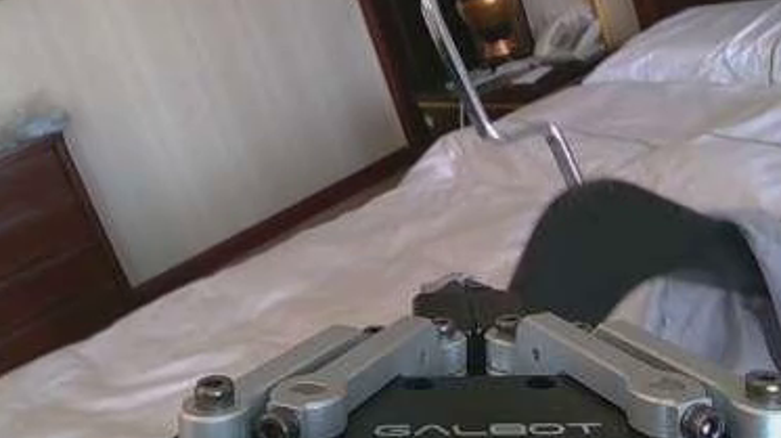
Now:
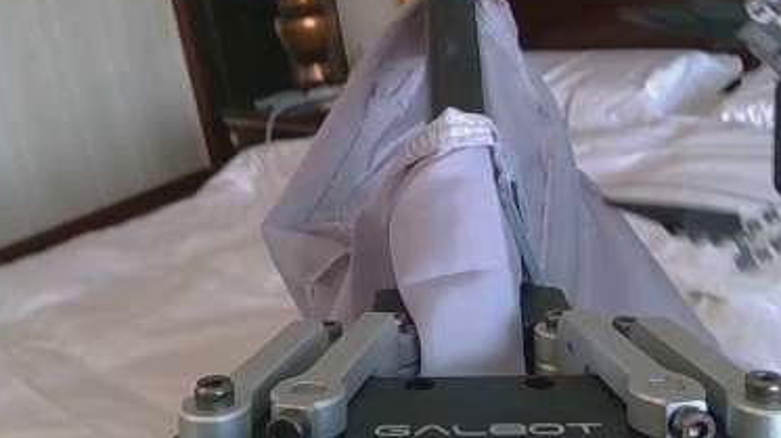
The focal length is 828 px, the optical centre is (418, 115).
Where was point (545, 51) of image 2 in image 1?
[744, 1]
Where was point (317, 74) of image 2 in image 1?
[502, 49]
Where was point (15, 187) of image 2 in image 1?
[236, 182]
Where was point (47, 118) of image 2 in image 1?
[256, 116]
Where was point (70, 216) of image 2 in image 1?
[286, 205]
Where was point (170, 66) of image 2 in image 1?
[361, 54]
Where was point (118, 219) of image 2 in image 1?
[328, 203]
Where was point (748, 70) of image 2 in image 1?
out of view
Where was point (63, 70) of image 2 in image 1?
[265, 69]
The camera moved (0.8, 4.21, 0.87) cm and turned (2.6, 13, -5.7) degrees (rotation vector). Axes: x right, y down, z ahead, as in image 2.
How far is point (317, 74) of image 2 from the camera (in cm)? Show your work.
Same point in image 1: (502, 49)
Lens distortion: small
Corrected for the turn = (502, 49) rotated by (-2.6, -13, 5.7) degrees = (318, 86)
Parallax in y = 86 - 74 = 12 px
Pixels from centre = 86 - 115 = -29 px
Depth = (focal length * move down - pixels from centre * move ahead) / parallax = (828 * 4.21 - (-29) * 0.87) / 12 = (3485.88 - (-25.23)) / 12 = 3511.11 / 12 = 292.6 cm
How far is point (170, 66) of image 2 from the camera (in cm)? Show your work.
Same point in image 1: (361, 54)
Lens distortion: small
Corrected for the turn = (361, 54) rotated by (-2.6, -13, 5.7) degrees = (171, 75)
Parallax in y = 75 - 66 = 9 px, too small to triangulate
Estimated depth: about 399.1 cm
